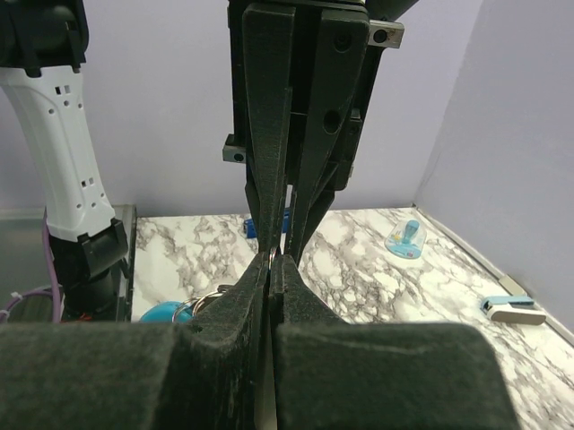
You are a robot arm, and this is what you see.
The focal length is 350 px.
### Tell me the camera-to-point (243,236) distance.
Roughly 74 cm.

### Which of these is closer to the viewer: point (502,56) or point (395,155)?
Point (502,56).

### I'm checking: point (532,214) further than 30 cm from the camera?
Yep.

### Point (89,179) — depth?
Roughly 42 cm.

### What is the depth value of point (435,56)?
Roughly 80 cm.

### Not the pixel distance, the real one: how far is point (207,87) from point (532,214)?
Roughly 69 cm.

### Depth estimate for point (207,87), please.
Roughly 69 cm.

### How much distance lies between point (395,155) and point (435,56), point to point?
Roughly 24 cm.

